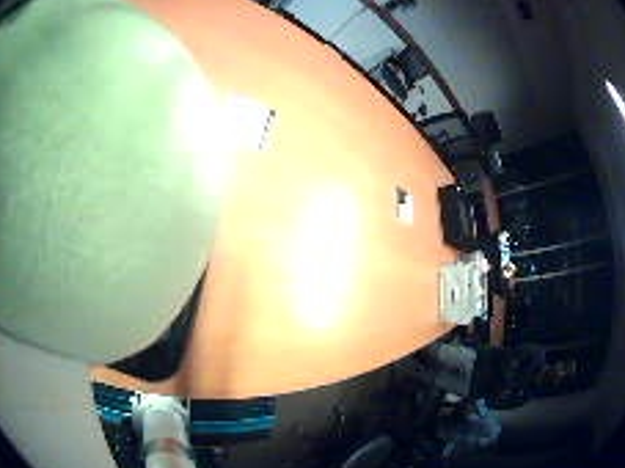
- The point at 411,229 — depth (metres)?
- 0.945m
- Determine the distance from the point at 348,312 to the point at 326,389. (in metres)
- 1.261m
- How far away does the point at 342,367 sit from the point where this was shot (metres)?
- 0.603m
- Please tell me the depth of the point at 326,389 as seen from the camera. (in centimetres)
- 142.0cm
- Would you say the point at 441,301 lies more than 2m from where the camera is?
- nope
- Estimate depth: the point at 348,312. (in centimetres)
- 64.0cm
